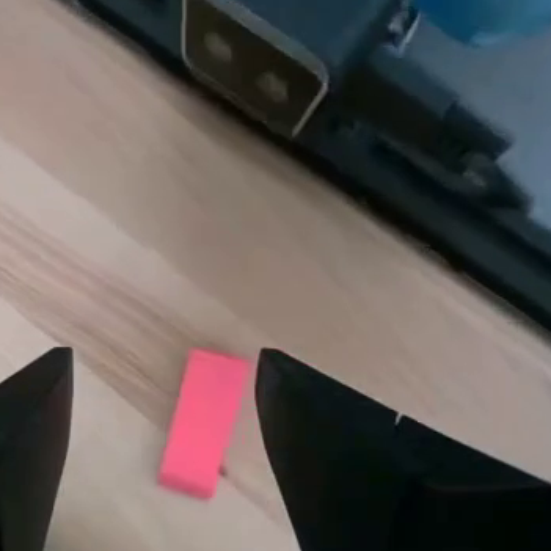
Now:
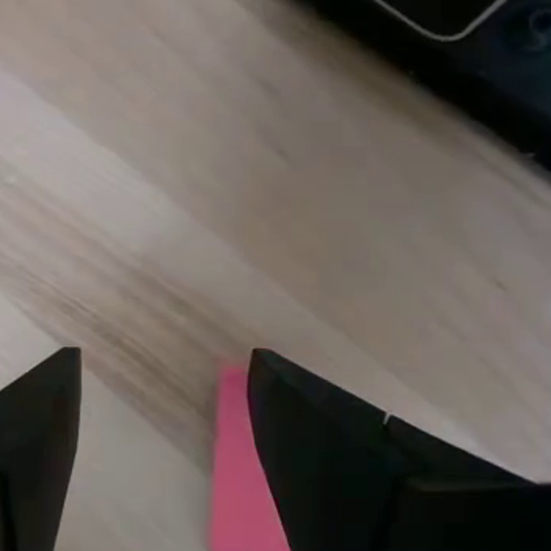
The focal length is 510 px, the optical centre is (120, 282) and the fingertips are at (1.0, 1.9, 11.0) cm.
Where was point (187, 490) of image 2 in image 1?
[147, 442]
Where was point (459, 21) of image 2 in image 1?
[295, 120]
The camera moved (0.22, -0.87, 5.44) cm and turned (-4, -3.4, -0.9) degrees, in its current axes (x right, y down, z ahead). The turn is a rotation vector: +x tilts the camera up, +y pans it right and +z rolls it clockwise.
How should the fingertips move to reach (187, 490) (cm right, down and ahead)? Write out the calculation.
In image 1: (147, 442)
Lens distortion: small
With the camera's turn undone = (147, 442) rotated by (4, 3.4, 0.9) degrees = (174, 405)
Parallax in y = 405 - 490 = -85 px
Pixels from centre = 405 - 282 = 123 px
Depth = (focal length × move down - pixels from centre × move ahead) / parallax = (510 × (-0.87) - 123 × 5.44) / (-85) = (-443.7 - 669.12) / (-85) = -1112.82 / (-85) = 13.1 cm
Right of the camera = (x - centre x) × depth / focal length = (187 - 120) × 13.1 / 510 = 1.7 cm
Down from the camera = (y - centre y) × depth / focal length = (490 - 282) × 13.1 / 510 = 5.3 cm
Offset = (right, down, depth) - fingertips = (1.7, 5.3, 13.1) - (1.0, 1.9, 11.0) = (0.7, 3.4, 2.1) cm
Between the fingers? no
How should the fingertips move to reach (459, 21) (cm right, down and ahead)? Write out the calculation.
In image 1: (295, 120)
Lens distortion: small
With the camera's turn undone = (295, 120) rotated by (4, 3.4, 0.9) degrees = (338, 79)
Parallax in x = 338 - 459 = -121 px
Pixels from centre = 338 - 120 = 218 px
Depth = (focal length × move right - pixels from centre × move ahead) / parallax = (510 × 0.22 - 218 × 5.44) / (-121) = (112.2 - 1185.92) / (-121) = -1073.72 / (-121) = 8.9 cm
Right of the camera = (x - centre x) × depth / focal length = (459 - 120) × 8.9 / 510 = 5.9 cm
Down from the camera = (y - centre y) × depth / focal length = (21 - 282) × 8.9 / 510 = -4.6 cm
Offset = (right, down, depth) - fingertips = (5.9, -4.6, 8.9) - (1.0, 1.9, 11.0) = (4.9, -6.5, -2.1) cm
Between the fingers? no
